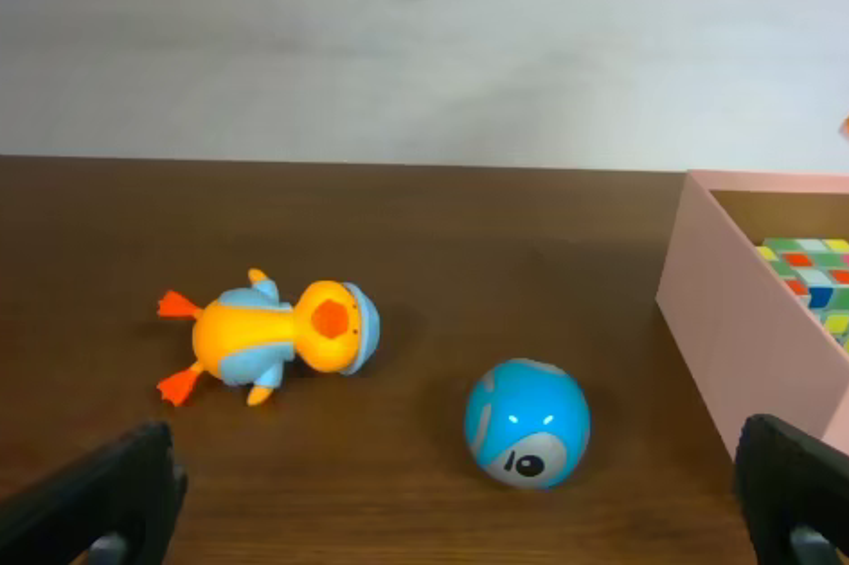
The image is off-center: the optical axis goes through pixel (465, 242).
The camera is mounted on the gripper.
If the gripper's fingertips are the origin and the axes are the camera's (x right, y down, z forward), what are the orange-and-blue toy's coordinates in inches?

-4.4, 0.6, 8.6

